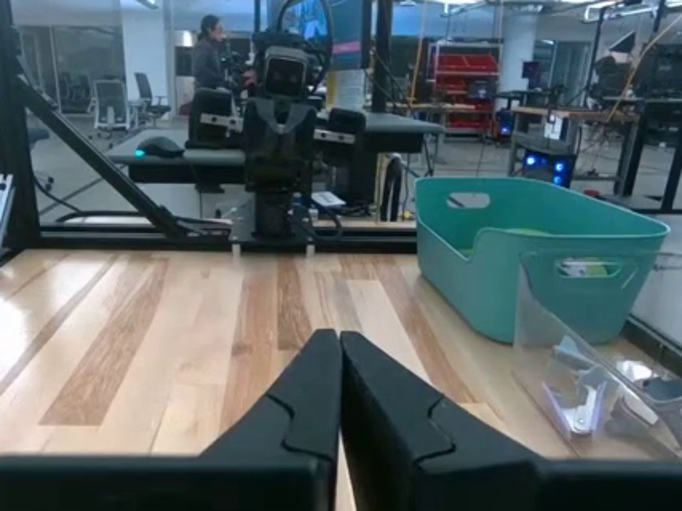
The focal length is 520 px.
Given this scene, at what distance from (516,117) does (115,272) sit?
14.504 ft

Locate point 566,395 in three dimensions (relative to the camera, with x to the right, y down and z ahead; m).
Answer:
(0.177, 0.111, 0.425)

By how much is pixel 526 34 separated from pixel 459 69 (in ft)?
2.248

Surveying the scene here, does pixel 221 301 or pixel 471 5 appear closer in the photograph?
pixel 221 301

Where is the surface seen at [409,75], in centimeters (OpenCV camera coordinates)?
(54.1, -144.9, 427.1)

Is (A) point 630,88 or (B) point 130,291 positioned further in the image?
(A) point 630,88

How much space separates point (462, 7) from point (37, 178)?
4514 millimetres

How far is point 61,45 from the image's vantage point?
386.3 cm

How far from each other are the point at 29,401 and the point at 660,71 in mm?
4789

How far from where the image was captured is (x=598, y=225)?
1.970 feet

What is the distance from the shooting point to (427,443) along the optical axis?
2.44 inches

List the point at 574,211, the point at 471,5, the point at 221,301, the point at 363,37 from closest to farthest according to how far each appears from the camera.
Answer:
the point at 221,301 < the point at 574,211 < the point at 363,37 < the point at 471,5

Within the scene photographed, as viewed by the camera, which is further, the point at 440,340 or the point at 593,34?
the point at 593,34

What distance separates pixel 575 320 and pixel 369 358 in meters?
0.478

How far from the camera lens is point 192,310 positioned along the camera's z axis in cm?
55.6

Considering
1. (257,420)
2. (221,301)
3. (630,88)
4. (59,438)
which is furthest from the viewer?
(630,88)

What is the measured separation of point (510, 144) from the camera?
4.292m

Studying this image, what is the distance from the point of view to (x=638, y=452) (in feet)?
1.262

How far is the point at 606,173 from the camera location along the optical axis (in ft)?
15.708

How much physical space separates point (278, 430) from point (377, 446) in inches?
0.68

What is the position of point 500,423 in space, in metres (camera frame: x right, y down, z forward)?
(0.120, 0.129, 0.405)

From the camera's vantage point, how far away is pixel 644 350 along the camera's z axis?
53.0 cm

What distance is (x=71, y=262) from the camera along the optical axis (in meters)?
0.670
